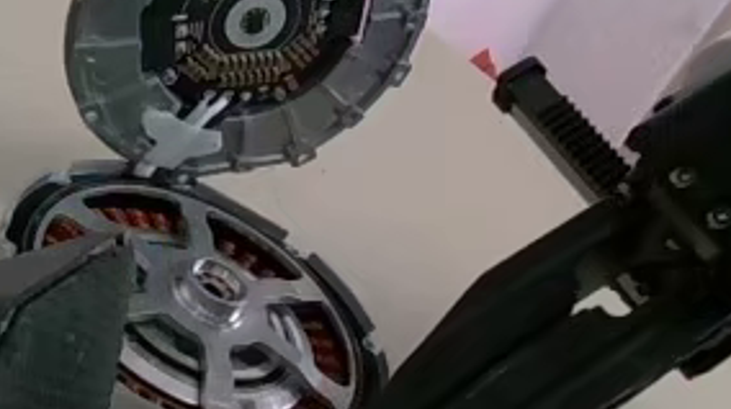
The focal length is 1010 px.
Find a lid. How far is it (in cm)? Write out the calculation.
Pixel: (250, 6)
Edge pixels: (67, 19), (424, 9)
Size in the image = √((424 − 67)² + (19 − 9)²) = 357 px
Physical size ≈ 7.6 cm
Distance = focal length × physical size ÷ size in the image = 1010 × 7.6 ÷ 357 = 21.5 cm
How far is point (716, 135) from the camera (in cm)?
18.5
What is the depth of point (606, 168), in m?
0.203
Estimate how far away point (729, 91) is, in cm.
18.8
